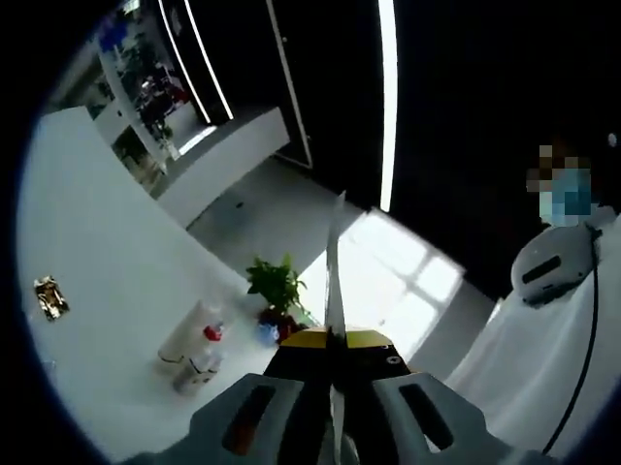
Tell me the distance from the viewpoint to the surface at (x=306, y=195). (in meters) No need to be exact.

3.25 meters

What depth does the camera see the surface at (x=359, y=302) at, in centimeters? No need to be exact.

238 centimeters

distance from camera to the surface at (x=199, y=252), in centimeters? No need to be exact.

102 centimeters

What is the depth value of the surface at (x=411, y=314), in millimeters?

2219 millimeters

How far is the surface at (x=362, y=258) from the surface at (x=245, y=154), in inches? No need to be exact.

87 inches

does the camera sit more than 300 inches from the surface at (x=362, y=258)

no

